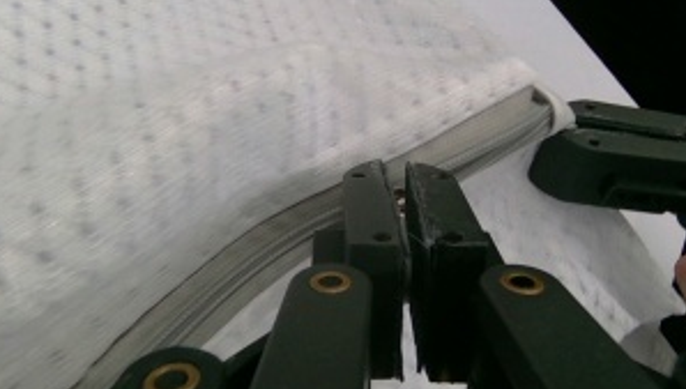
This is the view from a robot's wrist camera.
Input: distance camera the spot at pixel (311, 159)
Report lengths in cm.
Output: 12.1 cm
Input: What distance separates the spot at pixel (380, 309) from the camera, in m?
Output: 0.081 m
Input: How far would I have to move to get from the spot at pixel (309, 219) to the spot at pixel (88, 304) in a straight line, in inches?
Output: 1.9 in
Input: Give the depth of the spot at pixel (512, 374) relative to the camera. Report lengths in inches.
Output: 2.4 in
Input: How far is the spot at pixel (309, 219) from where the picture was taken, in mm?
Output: 115 mm
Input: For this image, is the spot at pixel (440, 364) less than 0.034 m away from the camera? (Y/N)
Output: N
